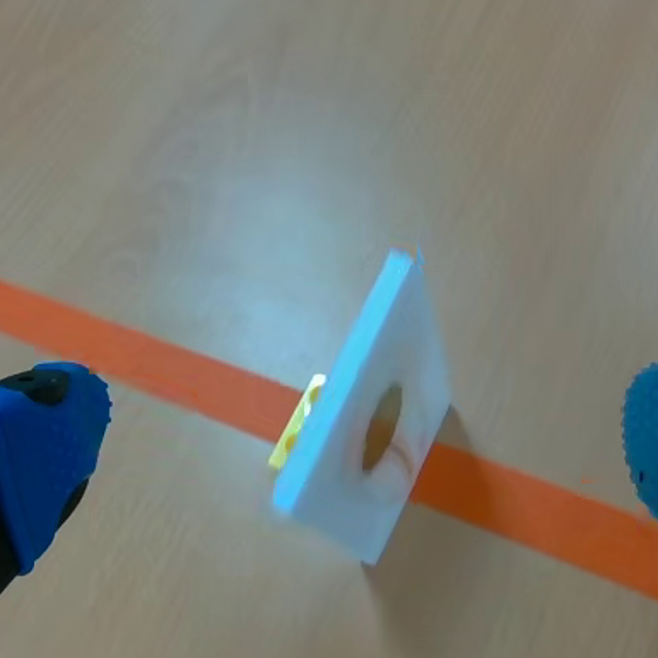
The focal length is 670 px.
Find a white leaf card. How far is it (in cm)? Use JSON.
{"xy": [368, 416], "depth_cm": 13.7}
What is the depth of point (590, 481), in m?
0.186
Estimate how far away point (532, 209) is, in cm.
22.4
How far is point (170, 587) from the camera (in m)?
0.200
